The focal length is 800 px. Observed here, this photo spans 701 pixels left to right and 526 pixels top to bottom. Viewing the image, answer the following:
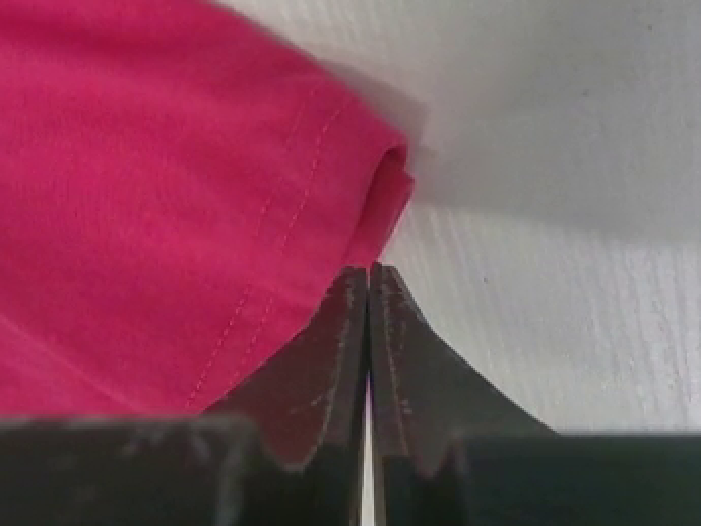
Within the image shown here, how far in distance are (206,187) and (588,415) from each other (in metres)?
0.10

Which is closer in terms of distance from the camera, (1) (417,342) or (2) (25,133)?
(1) (417,342)

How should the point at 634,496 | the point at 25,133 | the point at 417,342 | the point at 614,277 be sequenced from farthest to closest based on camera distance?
the point at 25,133
the point at 614,277
the point at 417,342
the point at 634,496

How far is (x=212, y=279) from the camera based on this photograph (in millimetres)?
190

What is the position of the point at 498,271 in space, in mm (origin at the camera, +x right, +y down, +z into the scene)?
(31, 2, 166)

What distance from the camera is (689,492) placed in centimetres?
3.2

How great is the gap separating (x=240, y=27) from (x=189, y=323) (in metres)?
0.08

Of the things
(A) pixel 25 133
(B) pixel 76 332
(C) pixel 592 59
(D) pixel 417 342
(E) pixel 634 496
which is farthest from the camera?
(B) pixel 76 332

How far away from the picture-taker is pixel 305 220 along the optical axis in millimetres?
165

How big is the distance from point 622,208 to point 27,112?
5.36 inches

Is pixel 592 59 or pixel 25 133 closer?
pixel 592 59

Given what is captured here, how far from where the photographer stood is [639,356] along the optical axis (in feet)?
0.54

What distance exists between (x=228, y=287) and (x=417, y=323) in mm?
86

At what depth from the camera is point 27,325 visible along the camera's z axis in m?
0.22

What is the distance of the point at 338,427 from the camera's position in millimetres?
79

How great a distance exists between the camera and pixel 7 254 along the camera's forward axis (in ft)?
0.70

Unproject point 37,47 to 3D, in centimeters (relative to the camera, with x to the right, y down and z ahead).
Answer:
(-7.0, -4.8, 17.4)

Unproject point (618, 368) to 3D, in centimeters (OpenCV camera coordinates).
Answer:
(5.6, 2.2, 16.7)

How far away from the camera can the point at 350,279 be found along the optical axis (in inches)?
5.32

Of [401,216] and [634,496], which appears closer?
[634,496]

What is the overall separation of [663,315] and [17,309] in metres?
0.16

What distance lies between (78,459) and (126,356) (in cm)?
18.3

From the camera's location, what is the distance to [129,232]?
0.19 meters
